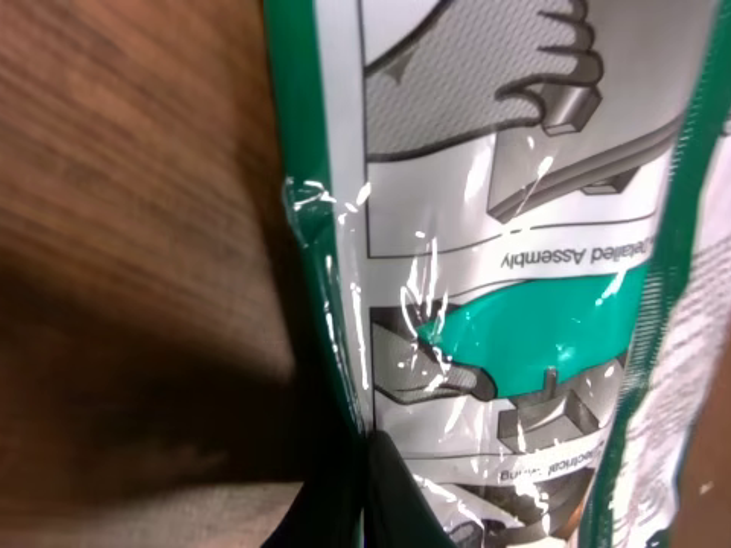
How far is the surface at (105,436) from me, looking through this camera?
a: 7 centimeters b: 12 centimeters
a
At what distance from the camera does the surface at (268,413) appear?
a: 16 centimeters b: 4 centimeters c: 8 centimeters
c
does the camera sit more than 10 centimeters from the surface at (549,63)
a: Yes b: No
b
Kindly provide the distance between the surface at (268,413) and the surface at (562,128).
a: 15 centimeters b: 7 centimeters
b
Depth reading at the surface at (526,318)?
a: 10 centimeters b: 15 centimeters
a
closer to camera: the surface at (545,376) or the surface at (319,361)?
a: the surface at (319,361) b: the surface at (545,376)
a
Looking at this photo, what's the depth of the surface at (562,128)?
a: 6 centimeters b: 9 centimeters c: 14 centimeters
b
